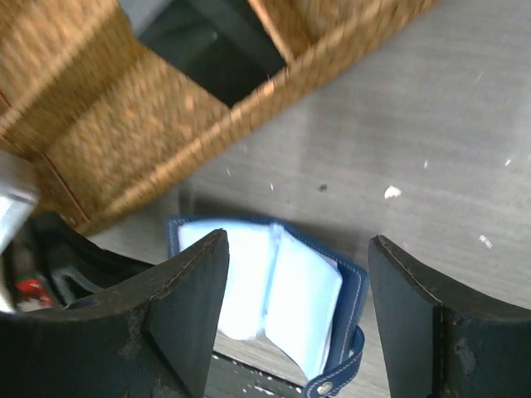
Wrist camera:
the woven tray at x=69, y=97 left-right offset relative to the gripper - left: 0.158 meters
gripper lateral delta to the card holder at x=296, y=286 - left: 0.003 meters
the woven tray depth value - 0.241 meters
jaw tips to the card holder at x=296, y=286 forward along the tool axis - 0.031 meters
